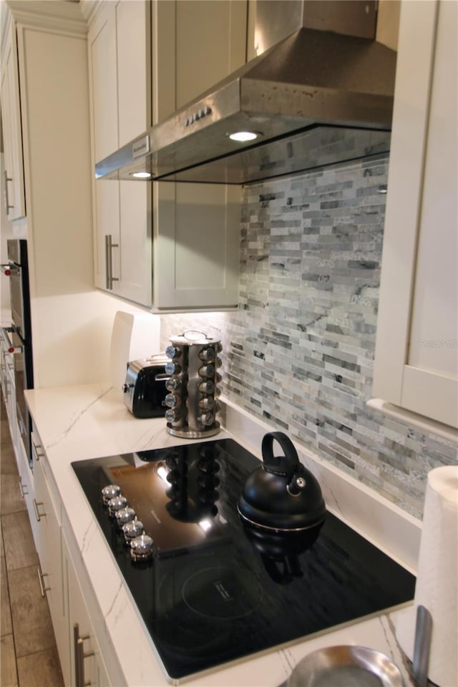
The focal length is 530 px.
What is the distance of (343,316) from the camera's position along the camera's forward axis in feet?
4.38

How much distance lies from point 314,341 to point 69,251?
55.5 inches

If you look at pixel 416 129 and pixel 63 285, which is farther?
pixel 63 285

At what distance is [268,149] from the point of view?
1.11 metres

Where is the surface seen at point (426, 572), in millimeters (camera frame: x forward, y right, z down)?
(807, 298, 345)

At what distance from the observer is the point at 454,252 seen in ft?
2.03

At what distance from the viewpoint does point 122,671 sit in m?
0.88

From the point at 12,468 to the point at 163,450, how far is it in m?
2.35

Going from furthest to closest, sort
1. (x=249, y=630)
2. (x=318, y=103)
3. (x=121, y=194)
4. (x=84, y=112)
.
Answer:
(x=84, y=112)
(x=121, y=194)
(x=249, y=630)
(x=318, y=103)

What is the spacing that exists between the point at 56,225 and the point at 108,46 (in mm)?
781

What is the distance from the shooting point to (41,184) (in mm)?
2324

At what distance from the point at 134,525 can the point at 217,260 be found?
2.91 feet

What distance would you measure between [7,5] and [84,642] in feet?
7.40

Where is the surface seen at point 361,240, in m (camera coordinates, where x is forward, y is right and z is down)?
(1.25, 0.31, -0.24)

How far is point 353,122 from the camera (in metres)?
0.81

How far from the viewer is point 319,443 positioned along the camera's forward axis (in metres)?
1.47

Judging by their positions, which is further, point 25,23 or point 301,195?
point 25,23

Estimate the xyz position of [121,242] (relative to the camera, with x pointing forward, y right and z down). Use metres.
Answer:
(1.95, -0.39, -0.37)

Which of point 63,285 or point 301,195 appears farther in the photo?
point 63,285

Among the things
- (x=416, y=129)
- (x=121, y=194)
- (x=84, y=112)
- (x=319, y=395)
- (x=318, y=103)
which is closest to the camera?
(x=416, y=129)

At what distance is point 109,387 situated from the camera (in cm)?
250

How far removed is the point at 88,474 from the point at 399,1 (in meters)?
1.37

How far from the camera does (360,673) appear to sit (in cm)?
84
